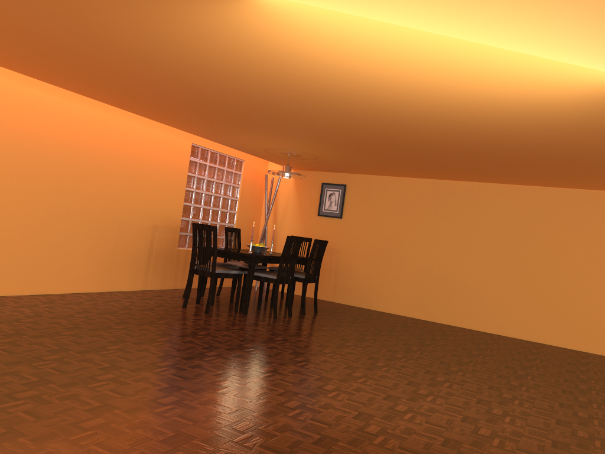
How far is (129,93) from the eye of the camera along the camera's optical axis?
13.1ft

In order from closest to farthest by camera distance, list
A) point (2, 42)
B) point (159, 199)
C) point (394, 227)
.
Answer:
point (2, 42) → point (159, 199) → point (394, 227)

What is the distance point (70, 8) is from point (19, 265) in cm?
274

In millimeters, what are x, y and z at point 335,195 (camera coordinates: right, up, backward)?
(439, 423, -7013)

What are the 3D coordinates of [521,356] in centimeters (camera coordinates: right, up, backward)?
(199, -117, -476)

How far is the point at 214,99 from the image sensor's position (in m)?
3.78

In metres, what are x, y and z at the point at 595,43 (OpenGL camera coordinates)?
(1.13, 0.71, -2.03)

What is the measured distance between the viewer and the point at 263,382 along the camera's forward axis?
9.41ft

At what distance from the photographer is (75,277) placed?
16.1ft

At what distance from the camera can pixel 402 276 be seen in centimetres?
651

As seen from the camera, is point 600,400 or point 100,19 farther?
point 600,400

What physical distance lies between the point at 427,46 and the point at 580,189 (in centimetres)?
419

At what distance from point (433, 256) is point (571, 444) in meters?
3.89

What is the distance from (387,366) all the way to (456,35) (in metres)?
2.30

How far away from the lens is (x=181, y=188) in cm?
603

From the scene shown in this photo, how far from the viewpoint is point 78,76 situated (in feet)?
12.0

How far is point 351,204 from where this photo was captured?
6.91 m

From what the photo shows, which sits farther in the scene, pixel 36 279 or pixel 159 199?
pixel 159 199

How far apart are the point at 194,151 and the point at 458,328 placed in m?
3.69

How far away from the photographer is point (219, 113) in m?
4.27

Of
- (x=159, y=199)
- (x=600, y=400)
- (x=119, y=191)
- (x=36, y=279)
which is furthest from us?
(x=159, y=199)

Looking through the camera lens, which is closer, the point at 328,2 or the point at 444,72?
the point at 328,2

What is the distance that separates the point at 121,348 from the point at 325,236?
13.7 feet
